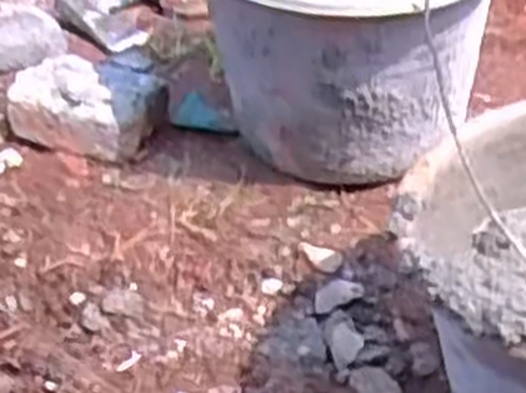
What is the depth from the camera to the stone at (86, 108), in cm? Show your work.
Edges: (9, 85), (161, 123)
True span across the line of sight ≈ 13.4 cm
Span in pixels = √((161 - 9)² + (123 - 85)²) = 157 px
Focal length ≈ 1000 px
Depth = focal length × true span / span in pixels = 1000 × 13.4 / 157 = 85.4 cm
